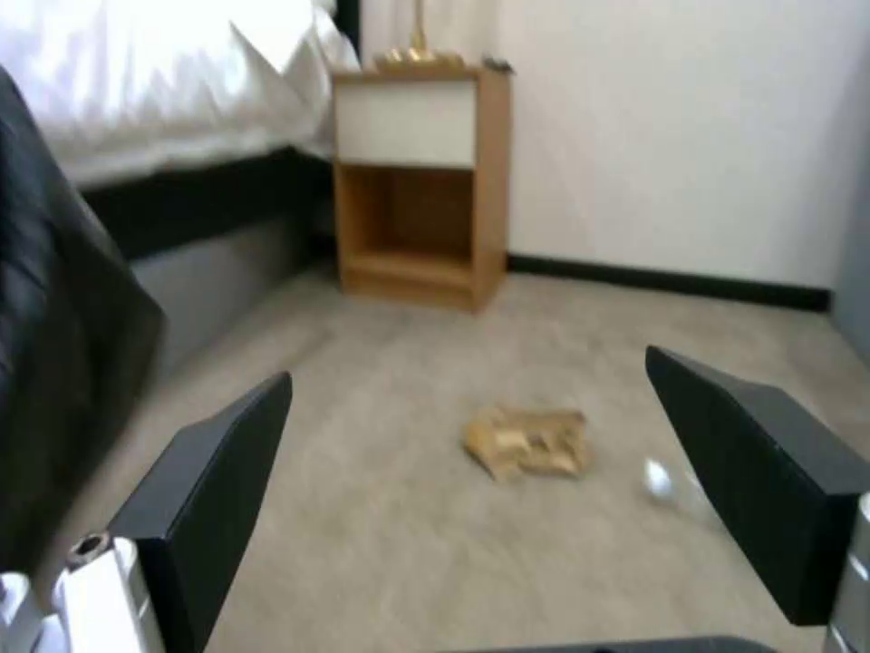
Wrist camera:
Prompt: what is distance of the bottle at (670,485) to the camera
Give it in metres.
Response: About 0.577 m from the camera.

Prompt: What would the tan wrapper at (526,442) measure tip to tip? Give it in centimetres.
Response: Roughly 17.6 cm.

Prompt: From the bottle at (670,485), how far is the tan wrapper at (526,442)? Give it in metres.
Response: About 0.188 m apart.

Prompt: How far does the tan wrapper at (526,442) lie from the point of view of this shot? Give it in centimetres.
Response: About 64.7 cm from the camera.

